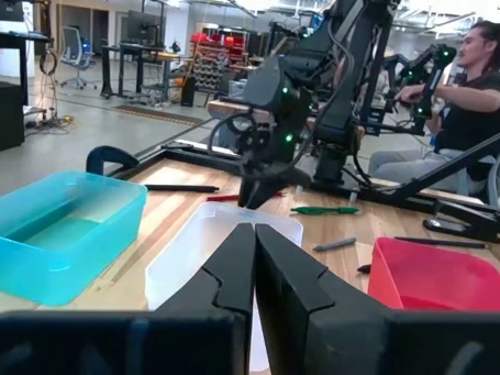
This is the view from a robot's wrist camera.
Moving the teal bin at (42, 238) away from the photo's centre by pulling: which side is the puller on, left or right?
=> left
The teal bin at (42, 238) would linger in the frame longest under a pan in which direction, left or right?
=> left
